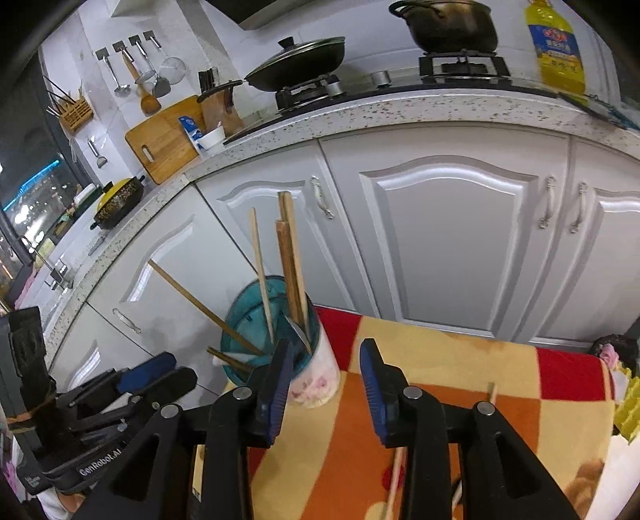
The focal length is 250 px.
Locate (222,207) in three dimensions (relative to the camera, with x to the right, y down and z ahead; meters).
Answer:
(-0.306, -0.234, 0.685)

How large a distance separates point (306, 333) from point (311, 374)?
42 millimetres

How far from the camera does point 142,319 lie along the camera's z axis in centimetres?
55.4

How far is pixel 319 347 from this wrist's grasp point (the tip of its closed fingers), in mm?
106

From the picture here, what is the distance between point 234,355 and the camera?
0.845 ft

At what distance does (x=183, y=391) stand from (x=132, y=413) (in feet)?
0.15

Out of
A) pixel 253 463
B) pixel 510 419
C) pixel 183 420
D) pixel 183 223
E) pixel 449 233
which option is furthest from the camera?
pixel 183 223

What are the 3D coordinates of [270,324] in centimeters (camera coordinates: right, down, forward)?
(-6.3, 4.9, 29.1)

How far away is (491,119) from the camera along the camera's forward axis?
0.22m

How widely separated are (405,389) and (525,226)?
1.465 ft

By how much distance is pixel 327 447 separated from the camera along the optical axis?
258 mm

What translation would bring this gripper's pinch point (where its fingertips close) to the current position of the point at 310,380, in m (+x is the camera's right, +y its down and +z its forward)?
(-0.014, 0.061, 0.107)

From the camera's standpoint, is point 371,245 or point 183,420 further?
point 371,245

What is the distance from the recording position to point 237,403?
7.4 centimetres

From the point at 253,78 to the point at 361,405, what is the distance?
0.81m

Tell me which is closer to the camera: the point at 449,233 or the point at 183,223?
the point at 449,233

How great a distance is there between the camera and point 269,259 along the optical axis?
818 millimetres

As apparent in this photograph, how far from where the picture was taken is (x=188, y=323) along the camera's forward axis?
0.69 m

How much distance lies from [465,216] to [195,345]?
2.722ft

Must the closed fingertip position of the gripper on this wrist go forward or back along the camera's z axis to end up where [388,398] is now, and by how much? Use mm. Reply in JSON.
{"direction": "back", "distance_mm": 48}

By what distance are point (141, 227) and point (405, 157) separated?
2.081 ft

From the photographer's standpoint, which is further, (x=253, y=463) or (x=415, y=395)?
(x=253, y=463)

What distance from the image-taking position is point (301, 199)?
53.6cm

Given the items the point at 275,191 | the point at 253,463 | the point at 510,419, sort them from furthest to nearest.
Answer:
the point at 275,191, the point at 253,463, the point at 510,419

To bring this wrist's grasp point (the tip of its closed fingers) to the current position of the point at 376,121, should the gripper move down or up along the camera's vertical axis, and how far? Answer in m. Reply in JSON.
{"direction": "up", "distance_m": 0.281}

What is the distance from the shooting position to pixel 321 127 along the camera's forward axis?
351 millimetres

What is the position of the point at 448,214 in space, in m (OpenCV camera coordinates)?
(0.235, -0.130, 0.405)
